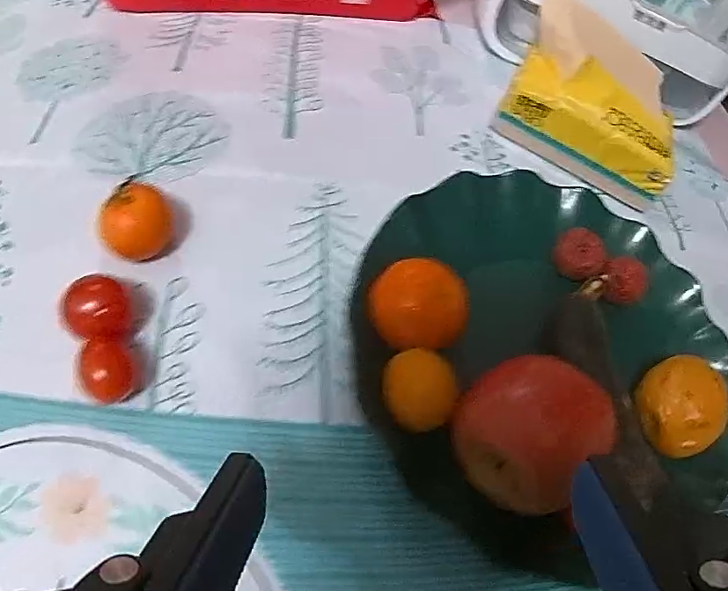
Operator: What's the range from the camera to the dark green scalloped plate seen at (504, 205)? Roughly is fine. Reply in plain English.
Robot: From the lens, the dark green scalloped plate seen at (504, 205) is about 315 mm away.
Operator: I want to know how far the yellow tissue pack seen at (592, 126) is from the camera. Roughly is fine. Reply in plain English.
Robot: Measured from the camera, the yellow tissue pack seen at (592, 126) is 339 mm away.
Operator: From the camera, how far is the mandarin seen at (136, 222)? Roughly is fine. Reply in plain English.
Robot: The distance between the lens and the mandarin seen at (136, 222) is 242 mm.
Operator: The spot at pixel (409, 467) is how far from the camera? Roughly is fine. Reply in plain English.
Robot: The camera is separated from the spot at pixel (409, 467) by 213 mm.
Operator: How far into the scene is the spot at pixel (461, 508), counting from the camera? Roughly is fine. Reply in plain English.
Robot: In this image, the depth of the spot at pixel (461, 508) is roughly 210 mm.
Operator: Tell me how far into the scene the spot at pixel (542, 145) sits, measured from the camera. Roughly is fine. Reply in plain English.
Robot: Looking through the camera, the spot at pixel (542, 145) is about 367 mm away.
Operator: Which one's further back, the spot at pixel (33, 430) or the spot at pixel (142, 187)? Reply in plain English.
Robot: Of the spot at pixel (33, 430) and the spot at pixel (142, 187), the camera is farther from the spot at pixel (142, 187).
